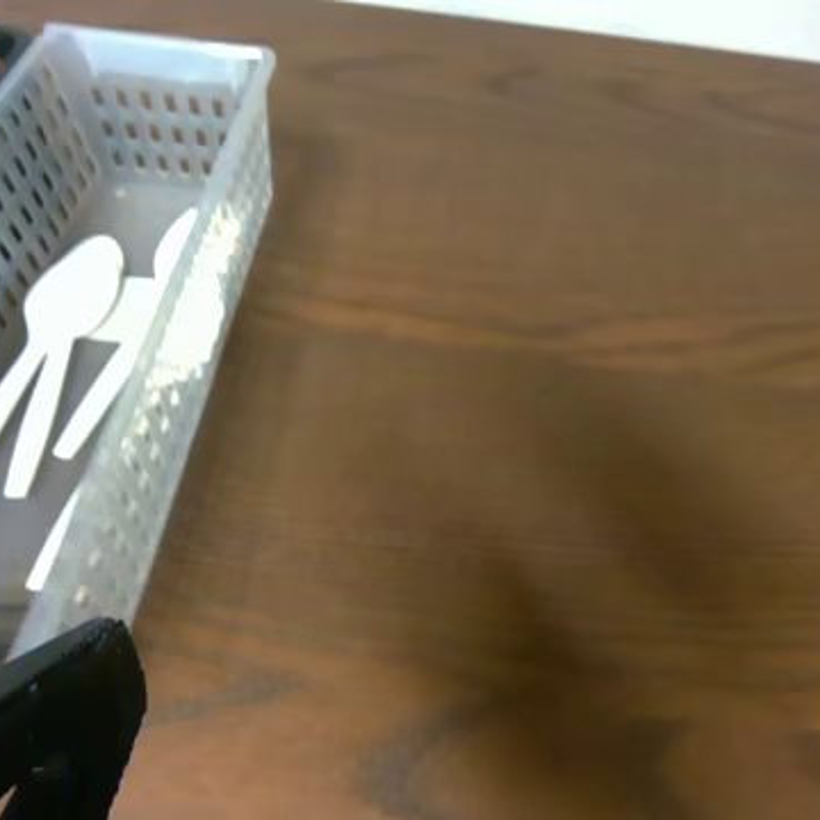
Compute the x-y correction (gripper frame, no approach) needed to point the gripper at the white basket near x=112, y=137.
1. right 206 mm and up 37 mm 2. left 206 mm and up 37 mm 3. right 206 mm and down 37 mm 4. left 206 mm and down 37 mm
2
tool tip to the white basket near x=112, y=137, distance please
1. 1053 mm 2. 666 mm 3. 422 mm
3
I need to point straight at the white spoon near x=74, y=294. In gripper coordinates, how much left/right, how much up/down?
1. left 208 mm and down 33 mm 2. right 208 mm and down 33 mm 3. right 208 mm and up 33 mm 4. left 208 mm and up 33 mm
1
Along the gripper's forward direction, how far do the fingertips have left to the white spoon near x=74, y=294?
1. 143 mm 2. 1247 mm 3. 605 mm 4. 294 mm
4
